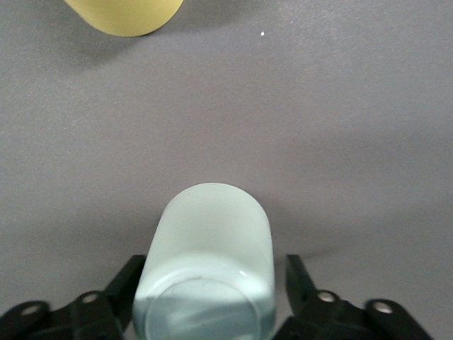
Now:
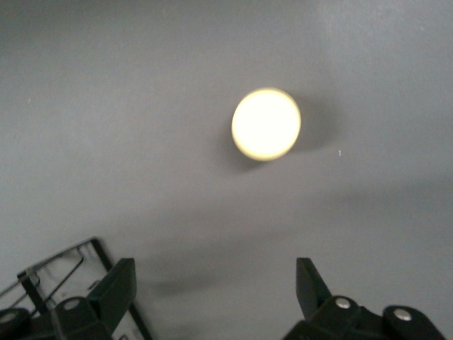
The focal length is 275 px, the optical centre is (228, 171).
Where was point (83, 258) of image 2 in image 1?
out of view
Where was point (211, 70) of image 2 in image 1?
out of view
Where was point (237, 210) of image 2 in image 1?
[79, 145]
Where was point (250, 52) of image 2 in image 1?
out of view
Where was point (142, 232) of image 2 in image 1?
out of view
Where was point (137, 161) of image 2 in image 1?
out of view
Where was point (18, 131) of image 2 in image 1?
out of view
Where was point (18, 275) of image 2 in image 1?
out of view
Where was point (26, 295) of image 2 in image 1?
out of view
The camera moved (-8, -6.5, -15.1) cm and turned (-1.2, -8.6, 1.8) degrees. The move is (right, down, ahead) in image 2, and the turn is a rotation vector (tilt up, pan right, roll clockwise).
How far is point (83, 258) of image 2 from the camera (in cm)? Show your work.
Same point in image 1: out of view, so can't triangulate
Depth: about 37.3 cm
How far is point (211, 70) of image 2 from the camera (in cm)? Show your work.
Same point in image 1: out of view, so can't triangulate
Depth: about 30.7 cm
